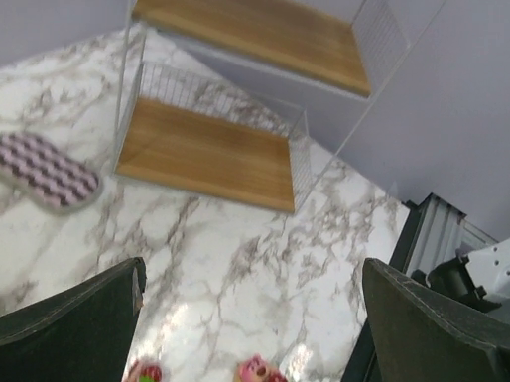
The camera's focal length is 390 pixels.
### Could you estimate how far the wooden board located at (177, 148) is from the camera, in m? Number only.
0.645

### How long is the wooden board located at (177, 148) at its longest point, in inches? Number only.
11.3

